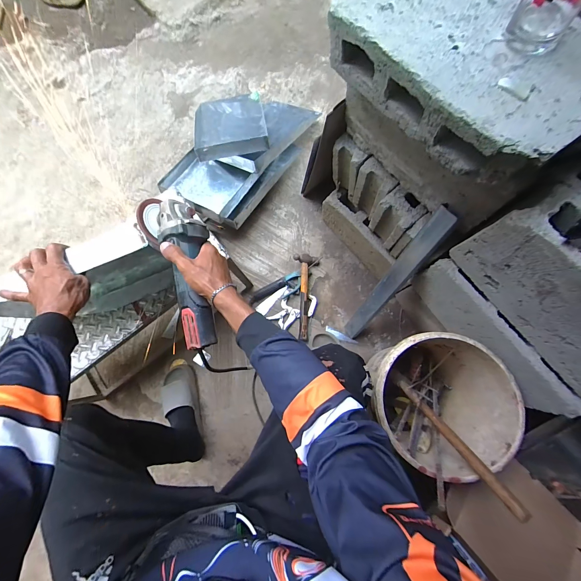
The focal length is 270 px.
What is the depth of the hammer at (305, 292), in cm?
96.1
